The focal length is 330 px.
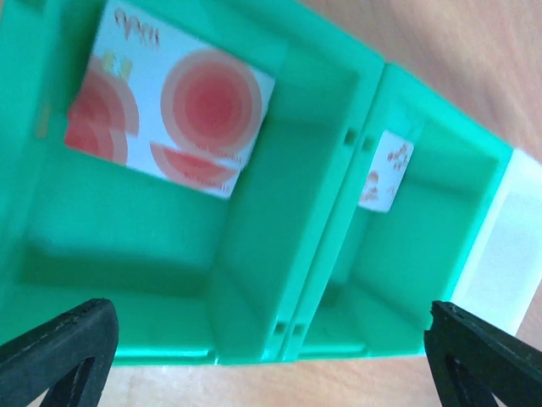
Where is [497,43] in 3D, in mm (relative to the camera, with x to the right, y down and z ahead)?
(198, -136, 283)

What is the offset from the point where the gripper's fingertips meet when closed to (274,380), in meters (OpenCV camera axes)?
(0.005, 0.114, 0.176)

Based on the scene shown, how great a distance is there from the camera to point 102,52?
0.462ft

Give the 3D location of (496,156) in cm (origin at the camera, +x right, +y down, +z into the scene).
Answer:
(13.4, -2.6, 19.3)

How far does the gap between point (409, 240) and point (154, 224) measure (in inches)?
6.73

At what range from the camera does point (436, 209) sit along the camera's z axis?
8.74 inches

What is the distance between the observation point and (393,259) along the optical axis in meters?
0.240

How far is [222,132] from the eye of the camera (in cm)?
17.5

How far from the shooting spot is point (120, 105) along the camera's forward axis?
0.149m

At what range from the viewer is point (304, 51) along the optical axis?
0.130 m

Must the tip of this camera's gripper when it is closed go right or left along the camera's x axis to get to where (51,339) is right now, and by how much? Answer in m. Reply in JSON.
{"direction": "left", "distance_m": 0.047}

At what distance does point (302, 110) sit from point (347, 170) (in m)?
0.040

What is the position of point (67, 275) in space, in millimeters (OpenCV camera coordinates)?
(-106, 39, 173)

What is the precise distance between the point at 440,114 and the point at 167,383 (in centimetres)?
23.4

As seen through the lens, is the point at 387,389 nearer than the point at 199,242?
No

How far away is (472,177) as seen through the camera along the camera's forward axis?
0.676ft

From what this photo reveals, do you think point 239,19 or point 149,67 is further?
point 149,67

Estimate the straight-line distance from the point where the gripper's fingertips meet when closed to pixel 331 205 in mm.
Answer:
63

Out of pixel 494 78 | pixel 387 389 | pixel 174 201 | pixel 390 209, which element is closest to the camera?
pixel 174 201

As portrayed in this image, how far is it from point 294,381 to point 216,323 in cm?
13.9

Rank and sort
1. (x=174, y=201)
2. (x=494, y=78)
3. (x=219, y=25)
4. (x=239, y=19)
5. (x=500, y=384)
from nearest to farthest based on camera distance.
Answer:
(x=500, y=384), (x=239, y=19), (x=219, y=25), (x=174, y=201), (x=494, y=78)

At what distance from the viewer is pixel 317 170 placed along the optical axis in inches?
5.60

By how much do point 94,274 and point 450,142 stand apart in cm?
21.7

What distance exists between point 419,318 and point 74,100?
23.1 centimetres

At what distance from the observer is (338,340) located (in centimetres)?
23.0

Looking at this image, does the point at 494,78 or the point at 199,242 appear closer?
the point at 199,242

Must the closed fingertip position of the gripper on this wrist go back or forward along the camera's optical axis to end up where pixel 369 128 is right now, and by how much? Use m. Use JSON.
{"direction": "forward", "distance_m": 0.045}
